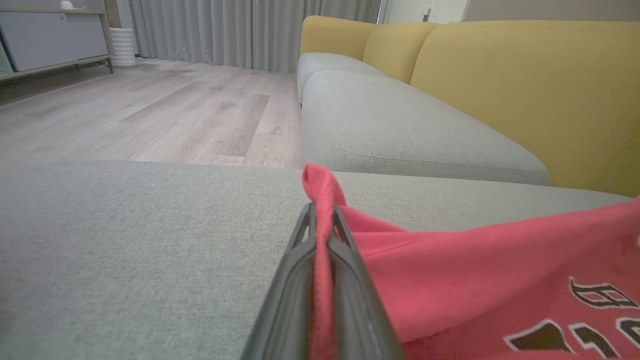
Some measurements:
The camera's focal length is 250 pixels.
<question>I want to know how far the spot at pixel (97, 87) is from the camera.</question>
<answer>approx. 174.5 cm</answer>
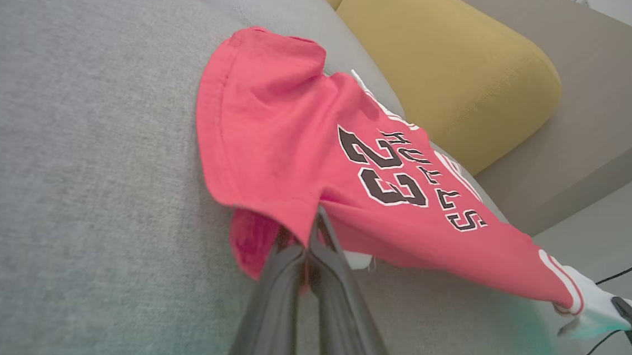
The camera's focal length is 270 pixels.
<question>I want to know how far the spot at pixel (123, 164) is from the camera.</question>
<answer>approx. 12.4 cm</answer>
